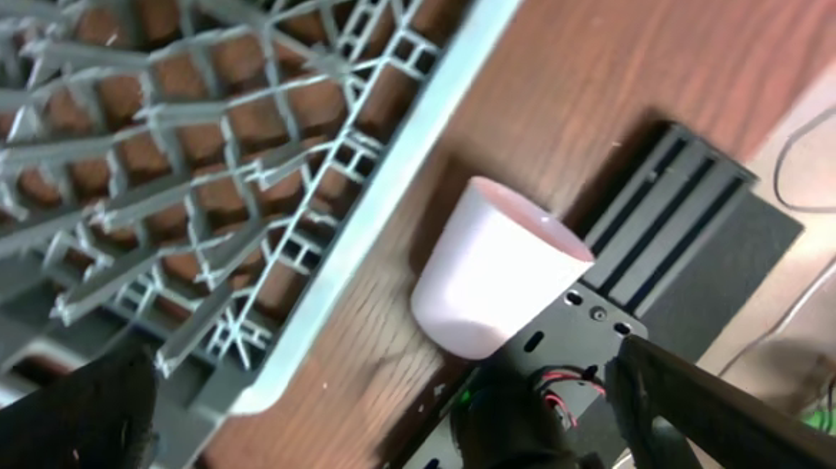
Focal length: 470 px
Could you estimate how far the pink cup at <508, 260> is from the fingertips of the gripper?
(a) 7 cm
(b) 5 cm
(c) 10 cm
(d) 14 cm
d
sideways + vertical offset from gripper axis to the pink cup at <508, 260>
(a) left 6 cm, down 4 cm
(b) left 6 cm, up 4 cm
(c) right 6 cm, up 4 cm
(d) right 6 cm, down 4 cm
d
